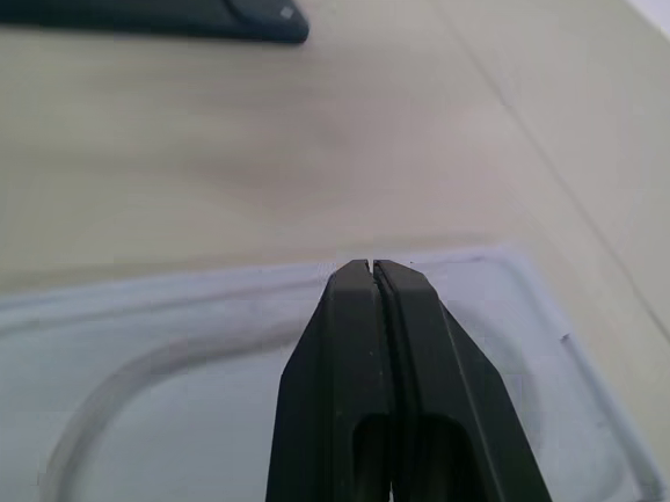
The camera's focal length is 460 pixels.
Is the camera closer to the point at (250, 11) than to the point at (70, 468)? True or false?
False.

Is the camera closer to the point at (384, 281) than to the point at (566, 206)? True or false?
True.

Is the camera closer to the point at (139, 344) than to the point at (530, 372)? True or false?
True.

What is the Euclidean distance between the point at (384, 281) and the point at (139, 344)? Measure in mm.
75 millimetres.

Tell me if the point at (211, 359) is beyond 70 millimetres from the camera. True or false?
True.

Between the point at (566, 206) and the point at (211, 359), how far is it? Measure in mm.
211 millimetres.

